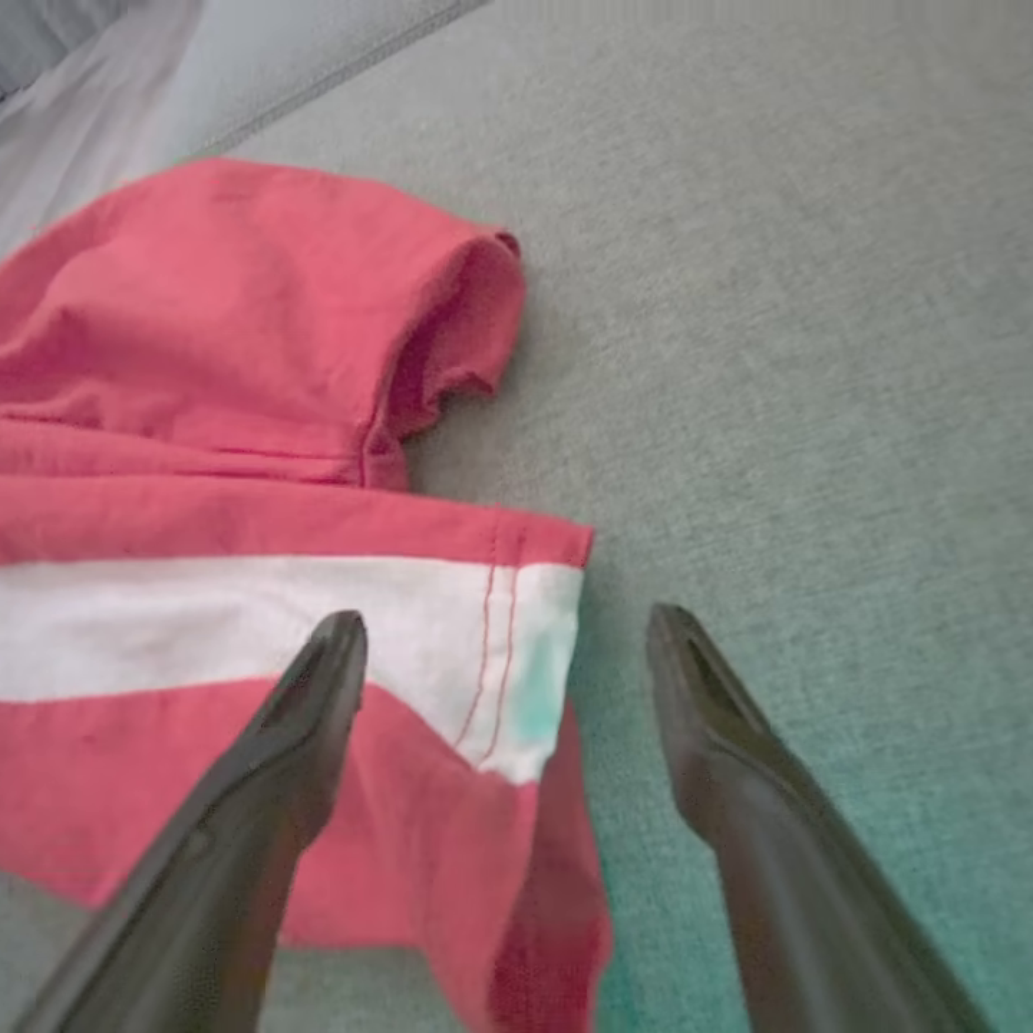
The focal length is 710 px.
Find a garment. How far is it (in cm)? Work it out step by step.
Position in the image: (0, 583)
Edges: (42, 884), (271, 168)
Apparent size = √((271 - 42)² + (884 - 168)²) = 752 px
Physical size ≈ 20.6 cm
Distance from the camera = focal length · physical size / apparent size = 710 · 20.6 / 752 = 19.4 cm
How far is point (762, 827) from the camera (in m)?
0.074
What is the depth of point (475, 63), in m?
0.286
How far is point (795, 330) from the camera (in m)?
0.158
